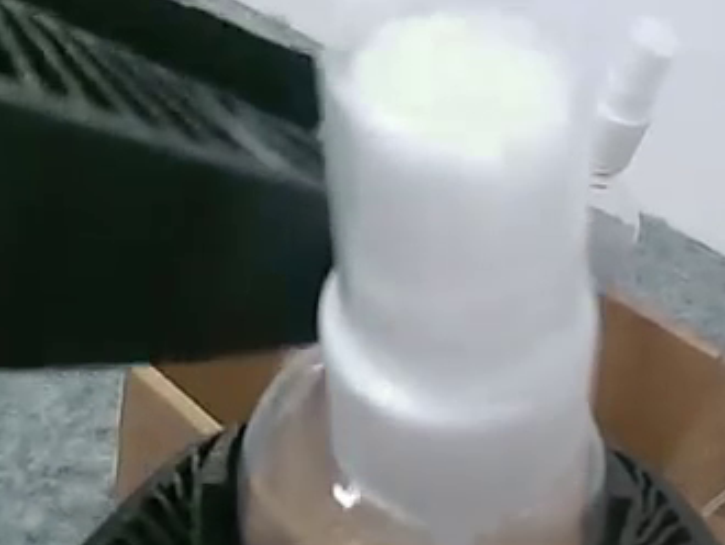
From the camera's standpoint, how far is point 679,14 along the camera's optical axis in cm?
46.7

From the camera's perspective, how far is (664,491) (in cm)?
11.4

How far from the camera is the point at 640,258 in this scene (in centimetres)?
46.2

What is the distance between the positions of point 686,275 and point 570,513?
373 millimetres

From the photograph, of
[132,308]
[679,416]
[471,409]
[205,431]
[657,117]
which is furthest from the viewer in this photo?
[657,117]

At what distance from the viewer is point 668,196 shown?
0.495 m

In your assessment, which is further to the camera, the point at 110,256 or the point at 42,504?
the point at 42,504

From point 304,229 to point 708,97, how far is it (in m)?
0.395

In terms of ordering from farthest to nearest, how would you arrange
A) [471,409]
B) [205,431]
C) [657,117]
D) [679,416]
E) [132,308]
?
[657,117] → [679,416] → [205,431] → [132,308] → [471,409]

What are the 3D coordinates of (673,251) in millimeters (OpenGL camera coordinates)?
(153, 10, -476)

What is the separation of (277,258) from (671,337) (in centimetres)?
21.7

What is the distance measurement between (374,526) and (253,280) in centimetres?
3.5

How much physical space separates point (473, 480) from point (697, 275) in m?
0.392

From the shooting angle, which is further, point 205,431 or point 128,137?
point 205,431

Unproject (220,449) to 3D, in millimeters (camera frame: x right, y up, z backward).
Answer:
(-18, -22, -127)

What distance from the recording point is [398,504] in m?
0.104

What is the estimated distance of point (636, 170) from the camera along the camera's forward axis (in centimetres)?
50.4

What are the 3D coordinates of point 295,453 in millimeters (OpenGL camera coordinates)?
(-7, -20, -112)

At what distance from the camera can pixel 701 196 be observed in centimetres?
48.4

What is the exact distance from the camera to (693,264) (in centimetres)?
47.0

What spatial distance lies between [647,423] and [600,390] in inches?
0.74

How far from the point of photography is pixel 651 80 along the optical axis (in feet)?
0.847
